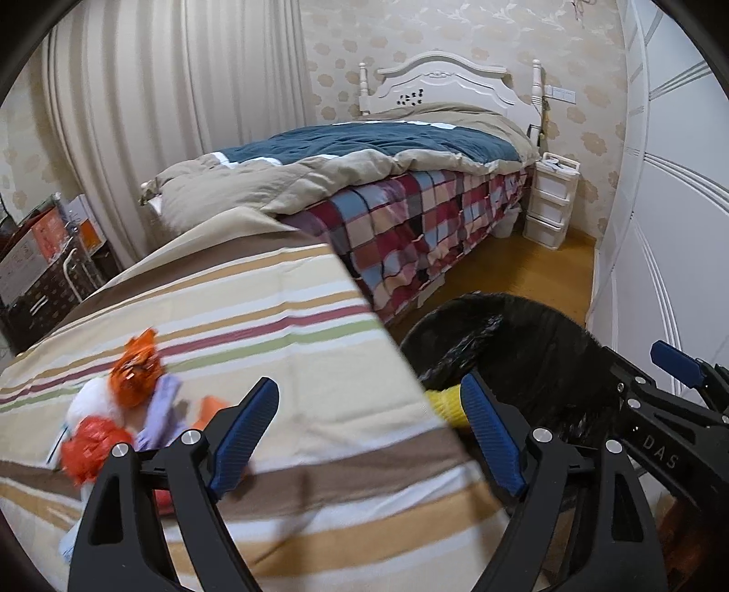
Q: How big is the depth gap between the striped cloth at (273, 337) and the surface at (219, 506) in centimetres? Return JSON.
A: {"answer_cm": 9.9}
Q: 10cm — is the surface at (165, 314) closer than that to the camera? Return JSON.
A: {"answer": false}
Q: The surface at (333, 280) and the surface at (397, 492): which of them is farther from the lens? Return JSON.
A: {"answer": "surface at (333, 280)"}
Q: Need the farther of the surface at (392, 347) and the surface at (272, 531) from the camera. Return JSON.
A: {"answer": "surface at (392, 347)"}
